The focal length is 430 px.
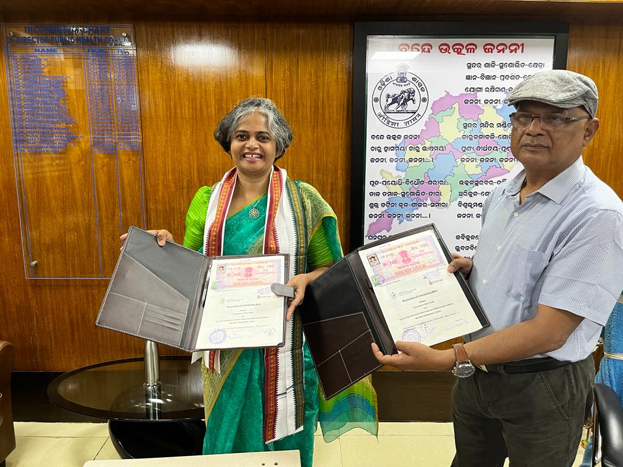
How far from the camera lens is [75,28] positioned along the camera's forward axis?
2.38 m

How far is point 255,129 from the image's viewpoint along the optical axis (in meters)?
1.55

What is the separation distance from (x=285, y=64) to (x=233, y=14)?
1.25ft

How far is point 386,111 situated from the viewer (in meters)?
2.46

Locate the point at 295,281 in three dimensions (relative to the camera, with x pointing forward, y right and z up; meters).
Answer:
(1.46, -0.05, -0.16)

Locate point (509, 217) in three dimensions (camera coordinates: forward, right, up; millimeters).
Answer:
(1246, 575, 45)

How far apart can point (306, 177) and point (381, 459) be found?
160cm

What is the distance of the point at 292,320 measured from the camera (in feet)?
5.12

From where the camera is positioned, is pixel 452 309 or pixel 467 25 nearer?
pixel 452 309

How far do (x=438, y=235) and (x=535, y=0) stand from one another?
162cm

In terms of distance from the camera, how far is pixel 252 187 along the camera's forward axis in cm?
163

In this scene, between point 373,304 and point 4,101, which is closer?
point 373,304

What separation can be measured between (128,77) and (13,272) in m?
1.39

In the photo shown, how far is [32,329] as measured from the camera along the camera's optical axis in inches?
105

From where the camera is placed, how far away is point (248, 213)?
1.59 meters

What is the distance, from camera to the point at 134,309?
4.20 ft

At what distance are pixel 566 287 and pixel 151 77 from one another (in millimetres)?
2302

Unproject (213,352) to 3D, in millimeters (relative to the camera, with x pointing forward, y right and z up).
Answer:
(1554, -354, -433)

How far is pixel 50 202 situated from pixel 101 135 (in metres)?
0.51

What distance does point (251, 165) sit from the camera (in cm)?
154

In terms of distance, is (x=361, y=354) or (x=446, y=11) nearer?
(x=361, y=354)
